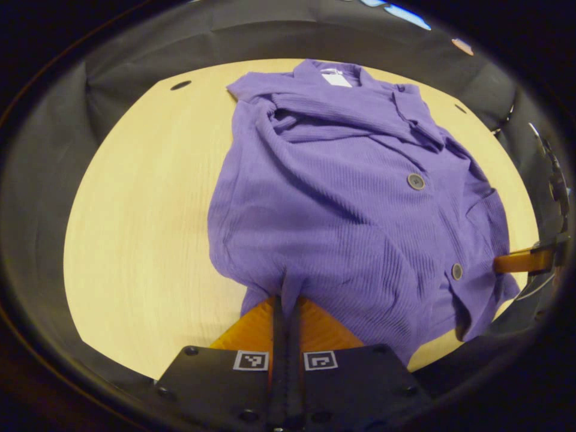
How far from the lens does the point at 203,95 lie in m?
0.27

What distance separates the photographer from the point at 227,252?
0.15 m

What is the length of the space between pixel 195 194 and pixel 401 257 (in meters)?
0.20

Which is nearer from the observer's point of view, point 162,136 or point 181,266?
point 181,266

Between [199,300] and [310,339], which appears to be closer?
[310,339]

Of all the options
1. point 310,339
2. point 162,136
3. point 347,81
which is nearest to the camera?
point 310,339

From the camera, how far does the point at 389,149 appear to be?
0.19 m

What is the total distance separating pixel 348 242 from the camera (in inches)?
5.85

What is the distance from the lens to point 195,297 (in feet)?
0.45

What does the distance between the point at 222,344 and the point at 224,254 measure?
0.09m

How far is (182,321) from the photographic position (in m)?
0.13

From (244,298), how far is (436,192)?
237 millimetres

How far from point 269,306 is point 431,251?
0.16m

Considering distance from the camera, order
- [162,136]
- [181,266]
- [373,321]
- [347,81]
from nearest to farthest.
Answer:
[373,321] → [181,266] → [162,136] → [347,81]

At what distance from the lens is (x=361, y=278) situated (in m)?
0.14

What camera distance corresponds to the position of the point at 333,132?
0.20m

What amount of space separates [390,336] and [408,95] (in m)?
0.41

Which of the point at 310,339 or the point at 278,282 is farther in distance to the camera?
the point at 278,282

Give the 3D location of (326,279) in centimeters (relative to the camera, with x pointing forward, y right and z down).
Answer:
(13.8, 3.0, 5.6)

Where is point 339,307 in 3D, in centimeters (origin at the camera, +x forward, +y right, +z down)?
(13.0, 4.1, 8.2)

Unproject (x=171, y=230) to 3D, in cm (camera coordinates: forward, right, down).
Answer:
(16.0, -11.4, 1.6)

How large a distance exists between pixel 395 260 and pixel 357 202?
2.64 inches

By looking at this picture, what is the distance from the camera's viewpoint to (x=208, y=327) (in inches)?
4.98
